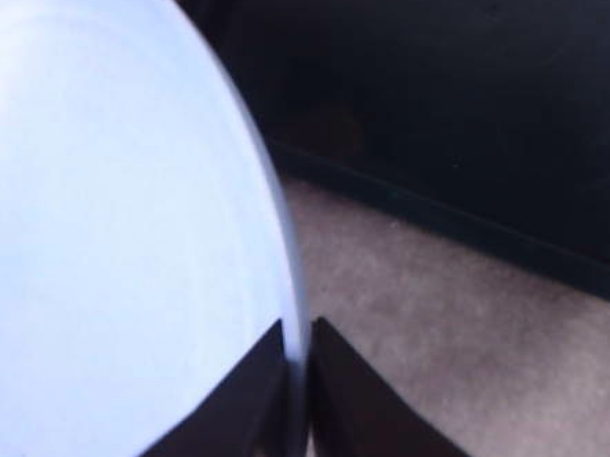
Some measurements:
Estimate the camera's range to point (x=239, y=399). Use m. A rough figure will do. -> 0.09m.
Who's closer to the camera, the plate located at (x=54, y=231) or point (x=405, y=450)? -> Point (x=405, y=450).
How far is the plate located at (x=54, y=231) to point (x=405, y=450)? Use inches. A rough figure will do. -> 5in.
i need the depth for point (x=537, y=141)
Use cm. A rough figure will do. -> 21cm.
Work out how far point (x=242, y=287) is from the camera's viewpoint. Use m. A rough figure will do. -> 0.14m.
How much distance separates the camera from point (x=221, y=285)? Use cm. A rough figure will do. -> 15cm.
